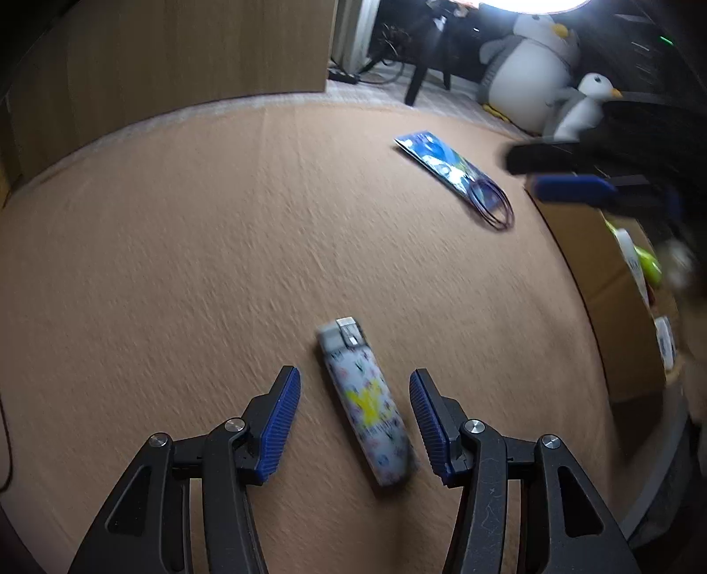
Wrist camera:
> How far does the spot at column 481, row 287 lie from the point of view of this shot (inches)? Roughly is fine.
~7 inches
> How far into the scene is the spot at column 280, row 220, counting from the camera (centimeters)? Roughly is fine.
~17 centimeters
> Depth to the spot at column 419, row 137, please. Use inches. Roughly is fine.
~9 inches
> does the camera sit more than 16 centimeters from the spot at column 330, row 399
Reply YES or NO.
NO
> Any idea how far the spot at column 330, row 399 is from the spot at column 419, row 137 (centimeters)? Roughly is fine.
~25 centimeters
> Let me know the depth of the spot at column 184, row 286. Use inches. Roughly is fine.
~5 inches
